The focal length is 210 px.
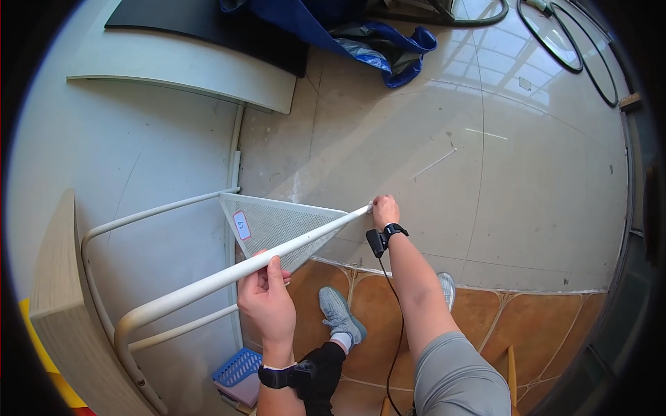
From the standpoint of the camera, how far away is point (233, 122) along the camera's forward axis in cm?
80.8

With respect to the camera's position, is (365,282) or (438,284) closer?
(438,284)

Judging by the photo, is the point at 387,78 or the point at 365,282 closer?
the point at 387,78

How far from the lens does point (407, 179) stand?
0.653m

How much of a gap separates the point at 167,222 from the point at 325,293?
27.48 inches

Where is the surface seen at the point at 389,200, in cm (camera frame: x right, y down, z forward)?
(15.6, -3.4, 59.2)

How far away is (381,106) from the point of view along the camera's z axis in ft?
2.108

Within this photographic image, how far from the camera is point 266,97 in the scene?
25.48 inches

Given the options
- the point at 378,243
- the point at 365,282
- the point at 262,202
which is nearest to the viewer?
the point at 378,243

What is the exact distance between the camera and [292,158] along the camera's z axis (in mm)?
771

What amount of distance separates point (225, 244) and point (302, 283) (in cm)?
41.0

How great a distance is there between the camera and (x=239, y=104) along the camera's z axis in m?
0.797

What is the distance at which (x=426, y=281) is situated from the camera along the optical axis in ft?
1.144

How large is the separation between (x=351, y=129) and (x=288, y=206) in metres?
0.335

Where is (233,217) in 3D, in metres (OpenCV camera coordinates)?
(-0.356, 0.017, 0.700)

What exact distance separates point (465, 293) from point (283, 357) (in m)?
0.652

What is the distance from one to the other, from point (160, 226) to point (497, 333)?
4.668ft

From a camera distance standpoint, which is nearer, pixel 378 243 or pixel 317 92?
pixel 378 243

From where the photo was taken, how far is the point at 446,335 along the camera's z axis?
0.234 m

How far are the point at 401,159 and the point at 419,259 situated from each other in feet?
1.199

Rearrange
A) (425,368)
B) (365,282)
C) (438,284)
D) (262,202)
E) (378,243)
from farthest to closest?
1. (365,282)
2. (262,202)
3. (378,243)
4. (438,284)
5. (425,368)

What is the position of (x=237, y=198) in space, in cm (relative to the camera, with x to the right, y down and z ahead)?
(-33.5, -4.8, 68.4)

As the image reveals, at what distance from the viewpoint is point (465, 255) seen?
0.616 metres
